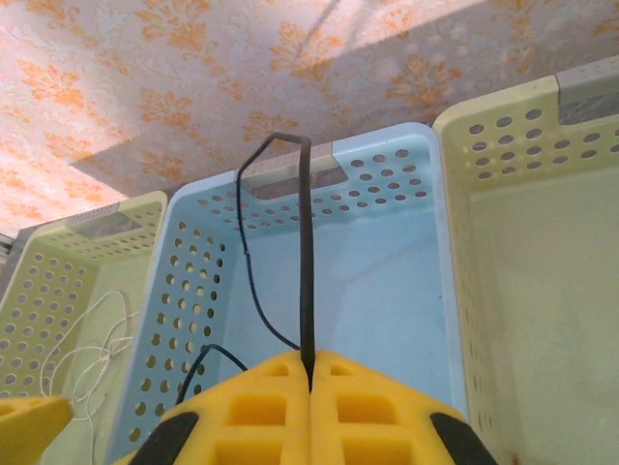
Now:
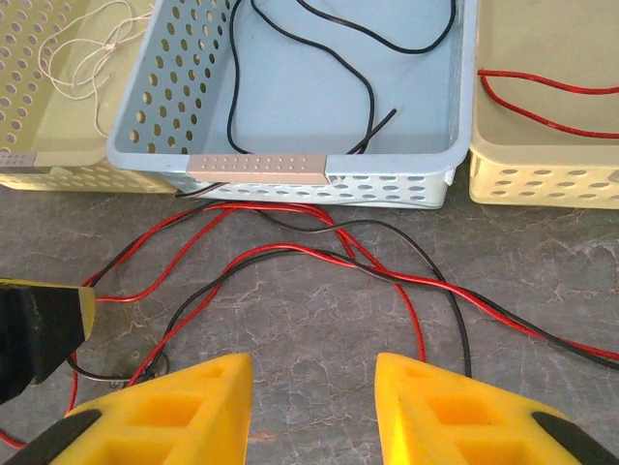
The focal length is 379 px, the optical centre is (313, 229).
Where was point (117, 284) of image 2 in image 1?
out of view
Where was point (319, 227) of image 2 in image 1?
out of view
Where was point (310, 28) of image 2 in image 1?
hidden
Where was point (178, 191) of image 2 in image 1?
out of view
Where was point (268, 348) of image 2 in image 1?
out of view
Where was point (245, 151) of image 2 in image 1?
out of view
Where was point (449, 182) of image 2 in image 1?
out of view
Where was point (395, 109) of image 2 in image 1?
out of view
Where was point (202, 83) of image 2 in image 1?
hidden
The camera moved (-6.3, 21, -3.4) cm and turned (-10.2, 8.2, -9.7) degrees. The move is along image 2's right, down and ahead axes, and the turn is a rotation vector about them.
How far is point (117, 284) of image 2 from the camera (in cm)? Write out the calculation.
Match in image 1: out of view, so can't triangulate
Estimated depth ≈ 30.3 cm
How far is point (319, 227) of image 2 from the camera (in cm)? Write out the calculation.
Match in image 1: out of view, so can't triangulate
Estimated depth ≈ 26.9 cm
